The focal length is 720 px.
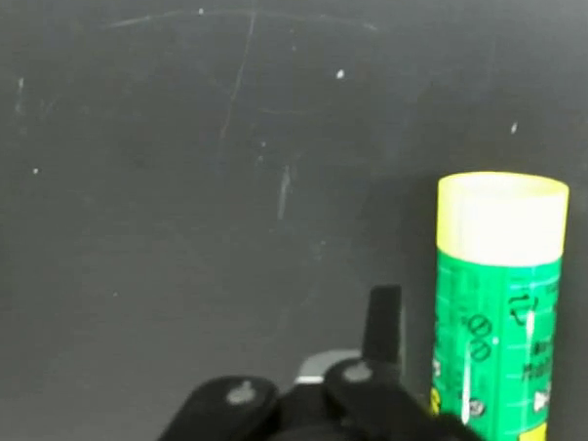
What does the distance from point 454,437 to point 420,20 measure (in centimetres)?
11.4

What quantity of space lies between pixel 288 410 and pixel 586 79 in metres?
0.113

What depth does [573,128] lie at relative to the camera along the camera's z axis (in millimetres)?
175

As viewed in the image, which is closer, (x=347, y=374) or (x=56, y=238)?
(x=347, y=374)

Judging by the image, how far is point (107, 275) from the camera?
20.6cm

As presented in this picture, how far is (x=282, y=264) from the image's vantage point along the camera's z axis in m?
0.197

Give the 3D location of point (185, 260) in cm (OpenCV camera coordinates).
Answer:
(-2.8, 1.1, 20.1)

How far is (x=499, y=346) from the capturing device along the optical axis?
0.161m

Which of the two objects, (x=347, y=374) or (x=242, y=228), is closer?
(x=347, y=374)

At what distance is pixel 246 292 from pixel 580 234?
92 mm

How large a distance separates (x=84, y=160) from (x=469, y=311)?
107 millimetres

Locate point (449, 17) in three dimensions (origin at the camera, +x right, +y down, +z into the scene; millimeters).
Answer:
(38, -50, 173)

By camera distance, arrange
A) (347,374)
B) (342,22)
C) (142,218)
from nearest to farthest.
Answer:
(347,374) → (342,22) → (142,218)

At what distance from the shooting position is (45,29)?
0.191 meters

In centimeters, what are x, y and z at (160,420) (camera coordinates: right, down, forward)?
(-3.8, 5.8, 21.6)

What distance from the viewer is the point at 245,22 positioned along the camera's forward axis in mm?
182

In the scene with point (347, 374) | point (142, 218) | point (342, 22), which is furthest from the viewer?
point (142, 218)

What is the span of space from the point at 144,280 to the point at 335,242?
2.10 inches

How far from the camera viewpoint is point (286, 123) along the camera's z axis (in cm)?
18.7

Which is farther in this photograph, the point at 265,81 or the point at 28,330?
the point at 28,330

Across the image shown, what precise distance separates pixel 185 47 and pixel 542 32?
3.48 inches

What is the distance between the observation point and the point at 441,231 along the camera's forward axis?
0.168m

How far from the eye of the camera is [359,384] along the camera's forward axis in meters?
0.117
